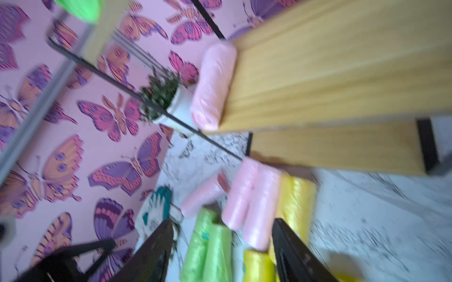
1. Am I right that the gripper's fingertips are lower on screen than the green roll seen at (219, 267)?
No.
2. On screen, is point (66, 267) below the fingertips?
Yes.
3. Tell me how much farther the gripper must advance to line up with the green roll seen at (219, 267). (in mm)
105 millimeters.
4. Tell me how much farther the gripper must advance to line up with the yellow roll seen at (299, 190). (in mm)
137 millimeters.
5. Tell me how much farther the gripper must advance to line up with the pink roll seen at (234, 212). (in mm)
170 millimeters.
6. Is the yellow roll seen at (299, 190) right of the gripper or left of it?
Right.
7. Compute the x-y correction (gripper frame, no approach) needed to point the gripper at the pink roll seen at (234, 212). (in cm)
2.4 centimeters to the right and 18.8 centimeters down.
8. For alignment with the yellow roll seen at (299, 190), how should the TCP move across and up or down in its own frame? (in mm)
125 millimeters to the right and 101 millimeters down.
